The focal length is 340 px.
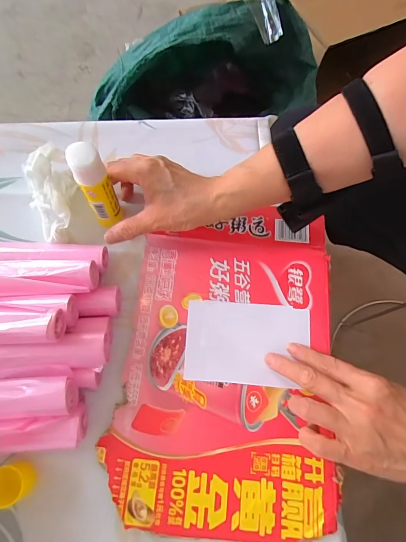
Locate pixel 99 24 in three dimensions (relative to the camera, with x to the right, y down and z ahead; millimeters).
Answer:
(-337, -798, 1088)

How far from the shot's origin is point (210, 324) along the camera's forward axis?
1.125ft

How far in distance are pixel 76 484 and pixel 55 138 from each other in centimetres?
37.1

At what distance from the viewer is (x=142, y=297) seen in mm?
348

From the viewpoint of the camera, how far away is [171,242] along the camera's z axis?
1.209ft

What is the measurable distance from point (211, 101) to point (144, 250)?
0.419 metres

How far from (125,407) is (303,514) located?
0.593 ft

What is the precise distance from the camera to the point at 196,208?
308mm

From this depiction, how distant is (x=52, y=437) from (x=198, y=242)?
229 millimetres

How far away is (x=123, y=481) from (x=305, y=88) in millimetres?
576

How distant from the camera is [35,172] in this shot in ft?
1.156

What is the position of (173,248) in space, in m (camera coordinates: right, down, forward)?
(-0.032, -0.025, 0.367)

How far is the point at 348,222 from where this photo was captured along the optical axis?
428 mm

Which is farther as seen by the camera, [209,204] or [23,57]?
[23,57]

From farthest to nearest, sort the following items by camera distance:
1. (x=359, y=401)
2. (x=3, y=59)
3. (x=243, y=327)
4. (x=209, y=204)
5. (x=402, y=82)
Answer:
(x=3, y=59) → (x=243, y=327) → (x=209, y=204) → (x=359, y=401) → (x=402, y=82)

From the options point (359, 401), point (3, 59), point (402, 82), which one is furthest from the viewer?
point (3, 59)

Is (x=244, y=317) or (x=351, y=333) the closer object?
(x=244, y=317)

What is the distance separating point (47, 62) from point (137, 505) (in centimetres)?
123.0

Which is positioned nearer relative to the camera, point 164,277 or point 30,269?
point 30,269

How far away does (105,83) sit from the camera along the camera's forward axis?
1.797 feet

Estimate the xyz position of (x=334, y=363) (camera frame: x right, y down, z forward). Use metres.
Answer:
(0.118, 0.083, 0.301)

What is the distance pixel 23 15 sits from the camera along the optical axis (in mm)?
1066

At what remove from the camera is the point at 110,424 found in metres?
0.305
